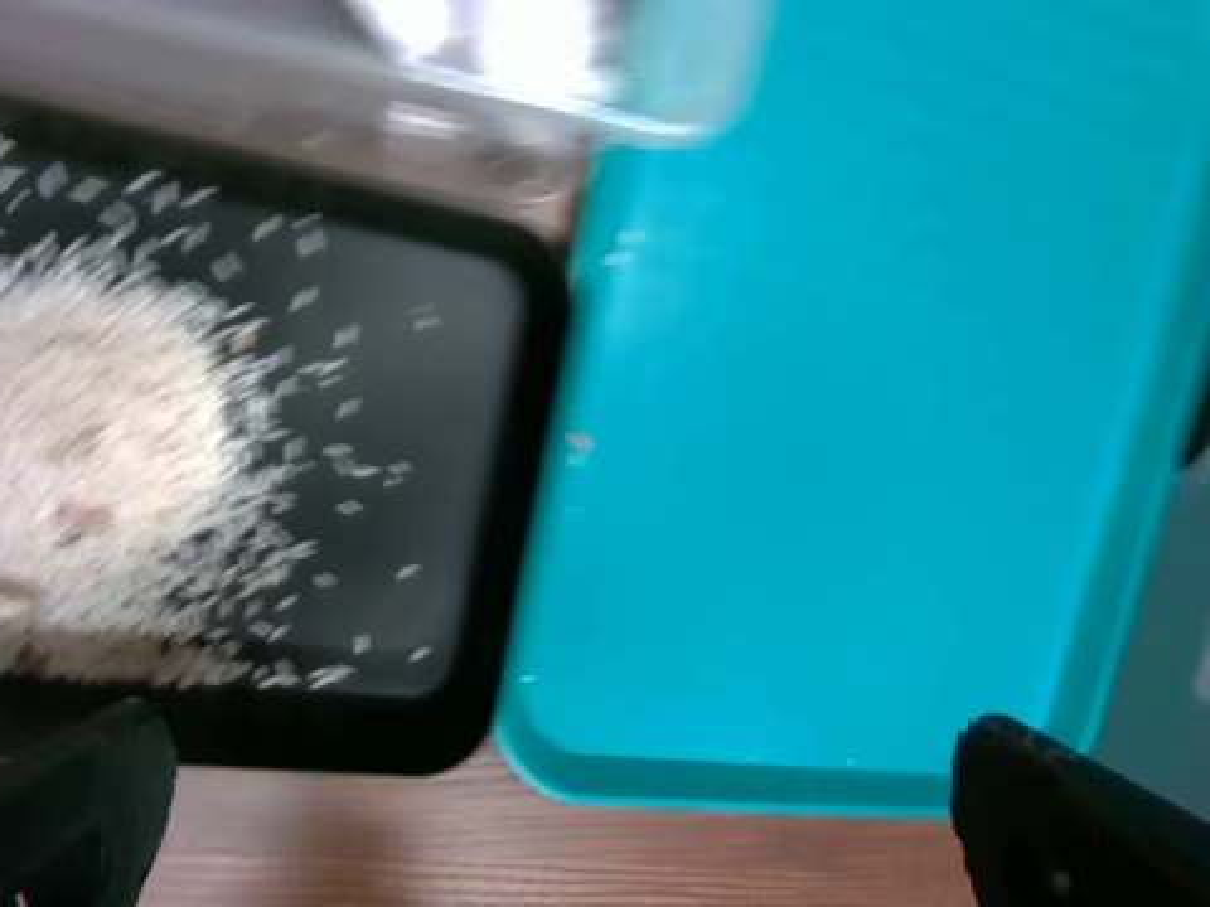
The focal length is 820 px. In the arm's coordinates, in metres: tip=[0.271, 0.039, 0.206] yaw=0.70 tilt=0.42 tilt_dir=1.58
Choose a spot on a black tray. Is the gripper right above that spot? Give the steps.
Black tray: pixel (460, 379)
Spot straight below the gripper: (403, 471)
Gap right in the picture ≈ 0.021 m
Gap up in the picture ≈ 0.033 m
Picture right, in the arm's axes = (cos(yaw), sin(yaw)) = (cos(0.70), sin(0.70)) = (0.765, 0.644)
Picture up, in the arm's axes = (-sin(yaw), cos(yaw)) = (-0.644, 0.765)
Move = gap right * picture right + gap up * picture up = 0.021 * (0.765, 0.644) + 0.033 * (-0.644, 0.765) = (-0.005, 0.039) m
New position = tip + move = (0.271, 0.039) + (-0.005, 0.039) = (0.266, 0.078) m
Distance to move = sqrt((-0.005)^2 + 0.039^2) = 0.039 m
Lined up (within 0.02 m)? 0.039 >= 0.02, so no
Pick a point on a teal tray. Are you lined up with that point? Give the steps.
Teal tray: pixel (908, 285)
Spot straight below the gripper: (403, 471)
Gap right in the picture ≈ 0.208 m
Gap up in the picture ≈ 0.072 m
Picture right, in the arm's axes = (cos(yaw), sin(yaw)) = (cos(0.70), sin(0.70)) = (0.765, 0.644)
Picture up, in the arm's axes = (-sin(yaw), cos(yaw)) = (-0.644, 0.765)
Move = gap right * picture right + gap up * picture up = 0.208 * (0.765, 0.644) + 0.072 * (-0.644, 0.765) = (0.113, 0.189) m
New position = tip + move = (0.271, 0.039) + (0.113, 0.189) = (0.384, 0.228) m
Distance to move = sqrt(0.113^2 + 0.189^2) = 0.220 m
Lined up (within 0.02 m)? 0.220 >= 0.02, so no
